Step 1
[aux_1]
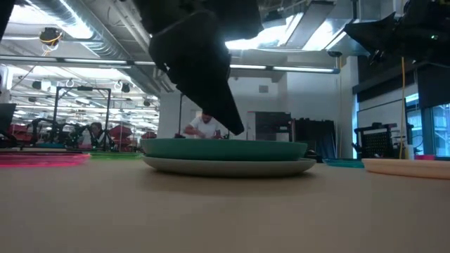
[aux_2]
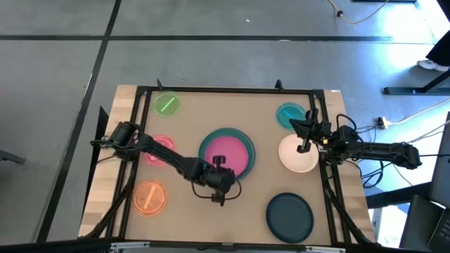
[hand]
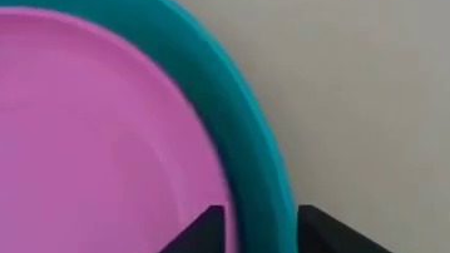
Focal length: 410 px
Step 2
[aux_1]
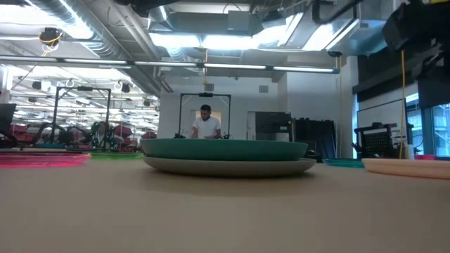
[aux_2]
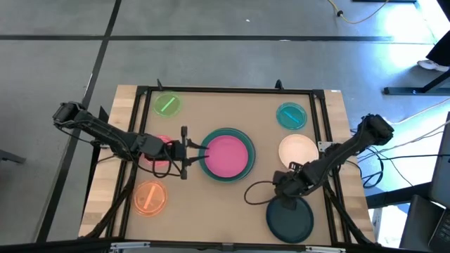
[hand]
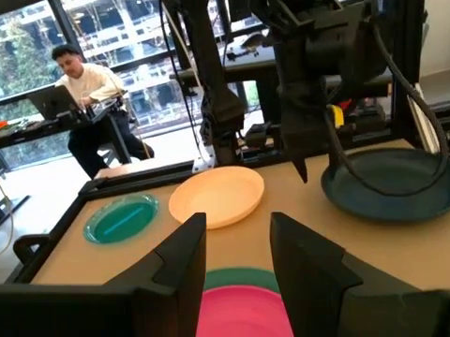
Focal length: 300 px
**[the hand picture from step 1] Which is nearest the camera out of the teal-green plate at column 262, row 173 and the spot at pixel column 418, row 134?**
the teal-green plate at column 262, row 173

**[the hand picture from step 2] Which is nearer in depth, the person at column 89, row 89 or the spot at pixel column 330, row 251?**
the spot at pixel column 330, row 251

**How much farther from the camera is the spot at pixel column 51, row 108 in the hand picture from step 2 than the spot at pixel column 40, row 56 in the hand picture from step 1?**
1873 mm

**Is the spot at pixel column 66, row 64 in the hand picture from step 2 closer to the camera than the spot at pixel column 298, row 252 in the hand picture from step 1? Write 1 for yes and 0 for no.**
0

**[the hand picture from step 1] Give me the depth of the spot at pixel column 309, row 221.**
about 93 mm

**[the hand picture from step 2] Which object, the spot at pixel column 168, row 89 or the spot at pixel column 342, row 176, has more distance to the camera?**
the spot at pixel column 168, row 89

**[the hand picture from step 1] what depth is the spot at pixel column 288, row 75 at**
about 169 mm

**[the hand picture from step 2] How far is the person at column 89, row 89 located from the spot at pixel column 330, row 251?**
about 2585 mm

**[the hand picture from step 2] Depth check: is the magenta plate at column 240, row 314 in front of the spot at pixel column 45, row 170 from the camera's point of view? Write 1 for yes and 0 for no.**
1

